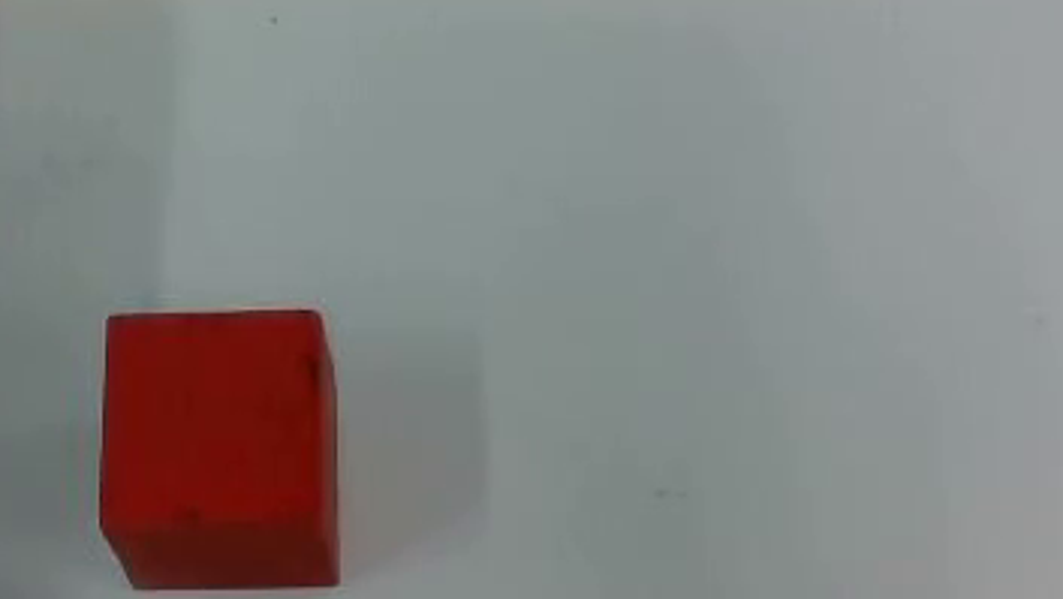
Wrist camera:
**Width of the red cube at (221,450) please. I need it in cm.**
5.0

